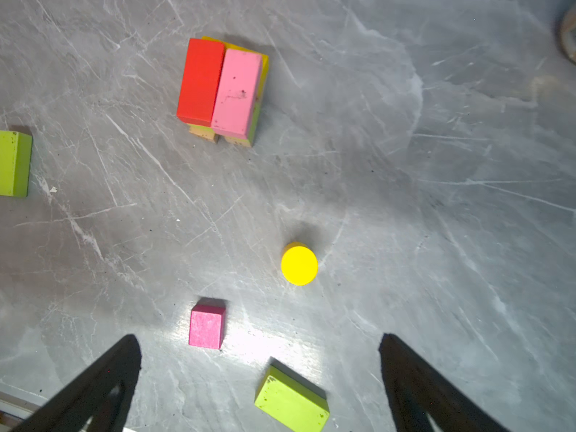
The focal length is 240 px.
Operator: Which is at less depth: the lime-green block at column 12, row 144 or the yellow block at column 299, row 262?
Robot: It looks like the yellow block is nearer.
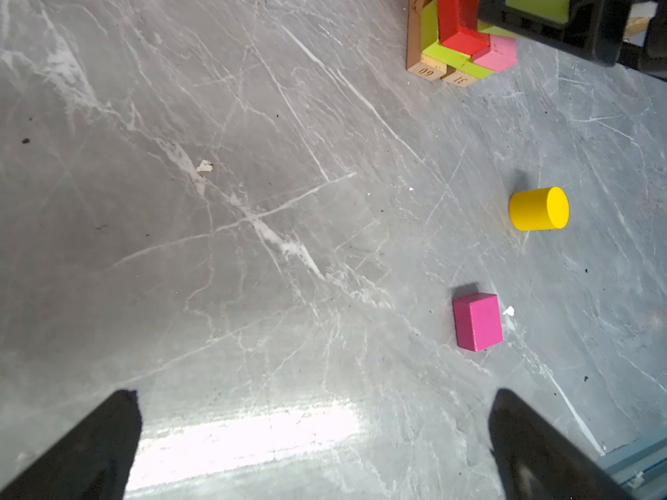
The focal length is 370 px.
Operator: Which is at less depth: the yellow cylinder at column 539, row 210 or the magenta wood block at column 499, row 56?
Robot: It looks like the magenta wood block is nearer.
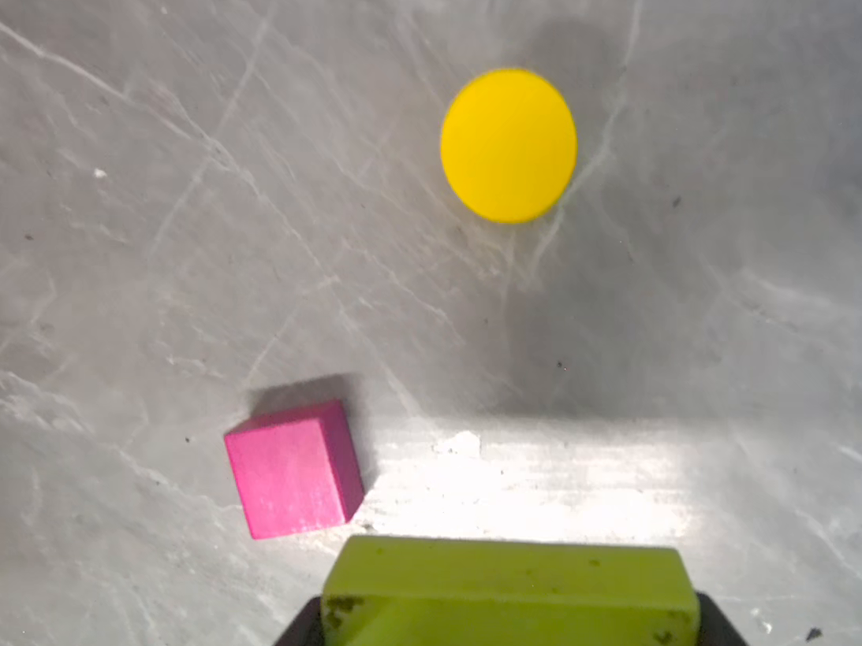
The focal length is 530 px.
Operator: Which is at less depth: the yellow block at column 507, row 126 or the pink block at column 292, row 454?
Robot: It looks like the yellow block is nearer.
